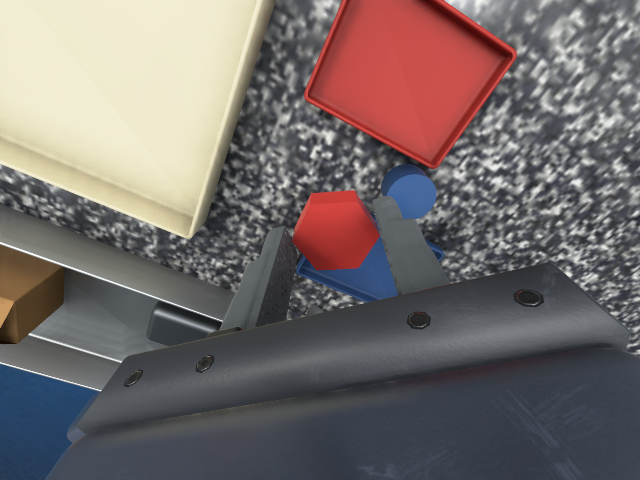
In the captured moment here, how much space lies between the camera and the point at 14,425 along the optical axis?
223.8cm

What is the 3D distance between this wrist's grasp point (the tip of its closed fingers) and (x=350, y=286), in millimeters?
169

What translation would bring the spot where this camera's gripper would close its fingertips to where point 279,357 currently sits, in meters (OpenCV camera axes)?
(-0.016, 0.032, -0.093)

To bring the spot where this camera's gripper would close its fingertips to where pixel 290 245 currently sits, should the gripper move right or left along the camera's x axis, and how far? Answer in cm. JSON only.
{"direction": "left", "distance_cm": 2.3}

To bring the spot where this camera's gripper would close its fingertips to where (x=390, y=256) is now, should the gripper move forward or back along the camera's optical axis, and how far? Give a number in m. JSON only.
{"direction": "back", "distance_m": 0.054}

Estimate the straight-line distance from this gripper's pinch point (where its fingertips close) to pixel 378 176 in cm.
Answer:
11.7

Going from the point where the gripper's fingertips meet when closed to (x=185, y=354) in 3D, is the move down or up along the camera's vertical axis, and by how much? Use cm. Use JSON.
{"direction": "down", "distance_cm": 3.6}

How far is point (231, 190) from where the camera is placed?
0.264 meters

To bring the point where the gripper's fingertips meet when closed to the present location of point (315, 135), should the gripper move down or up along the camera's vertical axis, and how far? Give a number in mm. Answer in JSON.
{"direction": "up", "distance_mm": 80}

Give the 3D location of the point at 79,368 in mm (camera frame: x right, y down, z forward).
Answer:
(-310, 165, 369)

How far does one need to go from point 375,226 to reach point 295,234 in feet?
0.145

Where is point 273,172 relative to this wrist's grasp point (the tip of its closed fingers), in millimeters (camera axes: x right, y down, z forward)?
(-48, -53, 98)

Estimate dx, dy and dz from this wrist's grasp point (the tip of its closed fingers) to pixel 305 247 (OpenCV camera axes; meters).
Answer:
(-0.015, 0.011, 0.003)

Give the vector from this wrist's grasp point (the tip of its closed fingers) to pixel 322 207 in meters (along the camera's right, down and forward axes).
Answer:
(-0.006, -0.010, -0.009)

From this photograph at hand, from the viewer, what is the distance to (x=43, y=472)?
105.65 inches

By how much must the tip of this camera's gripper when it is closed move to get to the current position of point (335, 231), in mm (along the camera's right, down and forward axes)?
(1, 2, -2)

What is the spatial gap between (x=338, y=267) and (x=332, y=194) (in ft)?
0.138

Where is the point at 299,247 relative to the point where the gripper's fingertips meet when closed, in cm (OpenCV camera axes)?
(-1.8, 1.1, 0.3)

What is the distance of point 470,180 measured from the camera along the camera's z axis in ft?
0.822

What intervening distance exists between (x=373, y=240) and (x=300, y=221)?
0.135 ft
